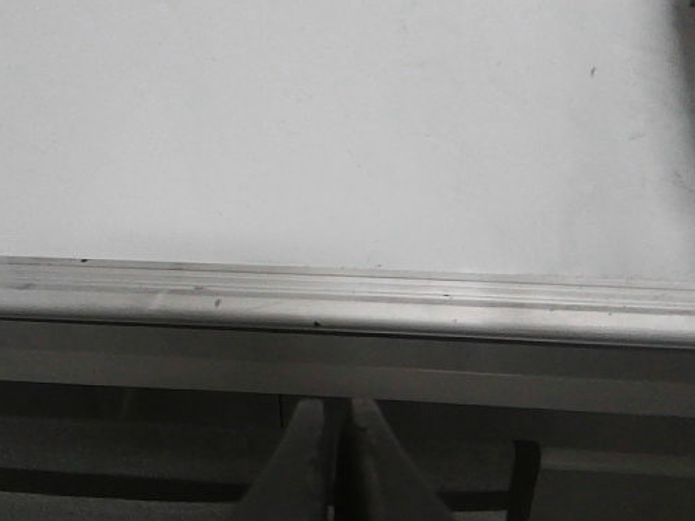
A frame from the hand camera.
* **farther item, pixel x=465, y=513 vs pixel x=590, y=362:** pixel x=465, y=513
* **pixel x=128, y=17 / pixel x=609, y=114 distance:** 16.0 cm
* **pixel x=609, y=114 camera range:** 21.4 cm
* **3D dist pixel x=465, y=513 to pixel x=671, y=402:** 13.5 cm
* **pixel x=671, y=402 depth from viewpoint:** 22.2 cm
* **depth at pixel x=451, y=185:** 21.7 cm
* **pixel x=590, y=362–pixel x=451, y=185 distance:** 6.9 cm
